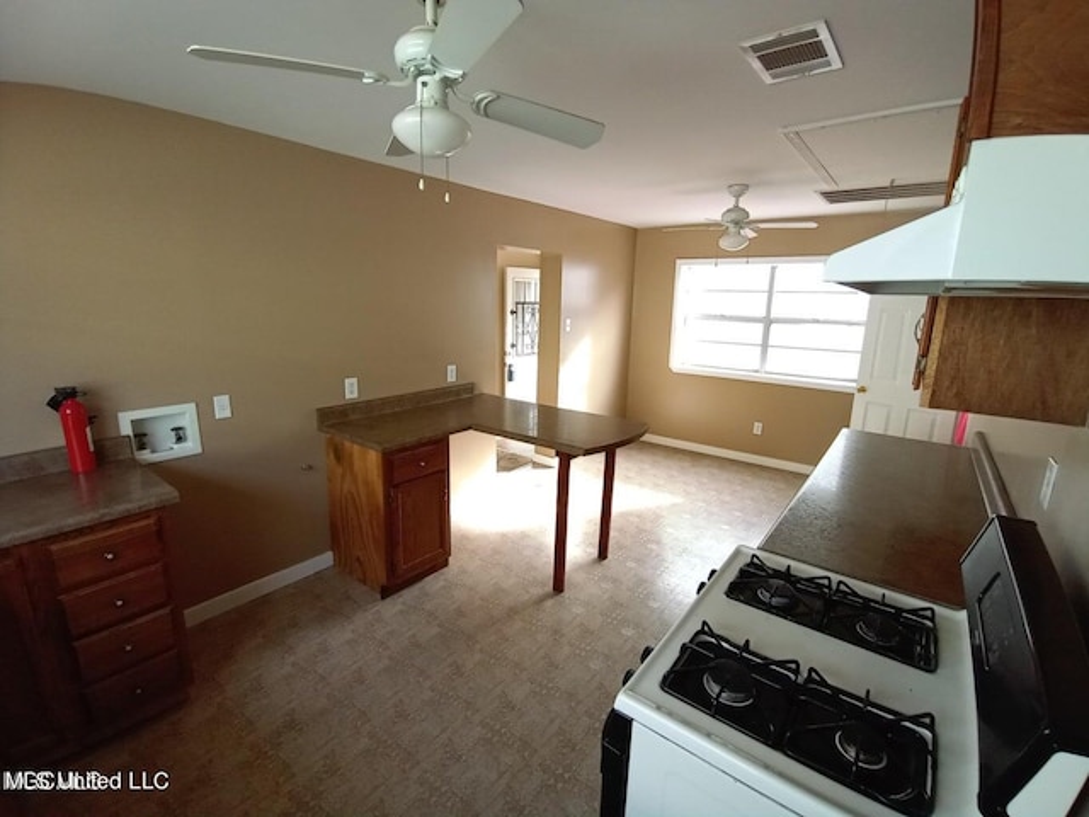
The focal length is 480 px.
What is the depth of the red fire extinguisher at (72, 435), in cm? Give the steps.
Edge pixels: (60, 386), (91, 471)
Real span ≈ 35.6 cm
Apparent span = √((91 - 60)² + (471 - 386)²) = 90 px
Distance = focal length · real span / apparent span = 480 · 35.6 / 90 = 189.9 cm
